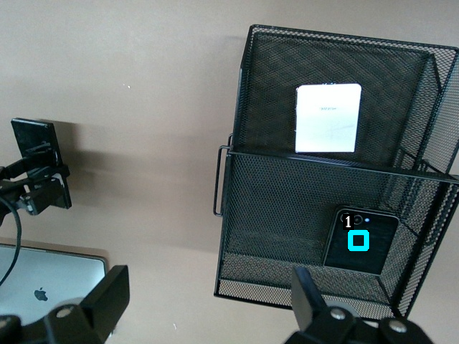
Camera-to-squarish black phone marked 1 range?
0.333 m
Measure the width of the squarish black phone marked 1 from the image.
0.070 m
